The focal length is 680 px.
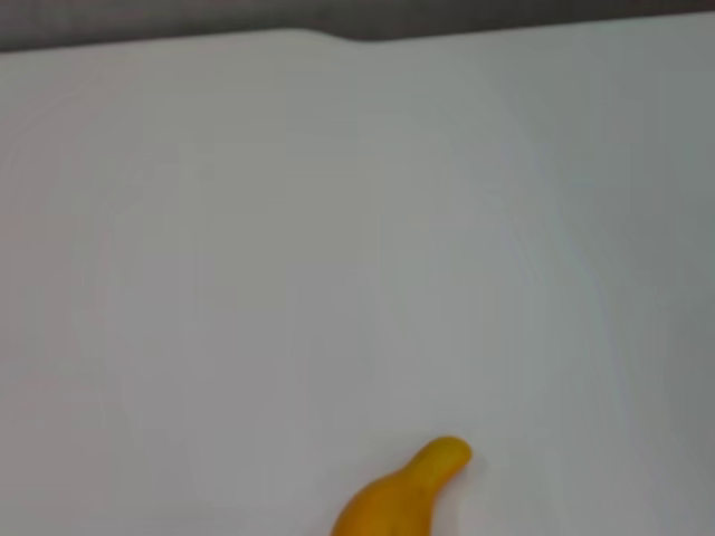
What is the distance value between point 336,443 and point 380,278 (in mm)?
88

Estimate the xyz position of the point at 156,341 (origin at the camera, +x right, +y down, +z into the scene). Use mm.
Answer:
(-87, 32, 307)

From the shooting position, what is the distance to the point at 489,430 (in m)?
0.28

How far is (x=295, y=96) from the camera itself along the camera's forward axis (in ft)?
1.36

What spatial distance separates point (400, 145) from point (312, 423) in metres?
0.18

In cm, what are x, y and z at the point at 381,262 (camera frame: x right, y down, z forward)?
(1.6, -0.4, 33.6)

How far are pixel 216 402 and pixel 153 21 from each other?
0.28 meters

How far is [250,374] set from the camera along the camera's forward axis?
0.30 m

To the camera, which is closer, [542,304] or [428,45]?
[542,304]

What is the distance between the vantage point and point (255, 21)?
0.45 metres

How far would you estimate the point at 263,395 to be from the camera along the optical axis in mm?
290

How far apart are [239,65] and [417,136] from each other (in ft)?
0.42

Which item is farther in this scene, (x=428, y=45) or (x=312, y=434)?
(x=428, y=45)

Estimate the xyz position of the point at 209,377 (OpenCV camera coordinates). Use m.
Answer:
(-0.061, 0.046, 0.295)

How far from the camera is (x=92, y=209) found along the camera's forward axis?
35.7 centimetres

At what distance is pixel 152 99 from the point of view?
411mm

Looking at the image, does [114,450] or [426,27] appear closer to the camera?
[114,450]

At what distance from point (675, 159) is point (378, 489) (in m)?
0.26

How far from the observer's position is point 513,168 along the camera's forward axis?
1.238 feet

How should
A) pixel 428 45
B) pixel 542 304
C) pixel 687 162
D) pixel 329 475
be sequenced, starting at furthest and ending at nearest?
pixel 428 45, pixel 687 162, pixel 542 304, pixel 329 475

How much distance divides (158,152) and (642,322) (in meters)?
0.27

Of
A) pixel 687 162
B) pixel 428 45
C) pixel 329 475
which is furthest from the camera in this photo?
pixel 428 45

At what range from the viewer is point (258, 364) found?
0.30 metres
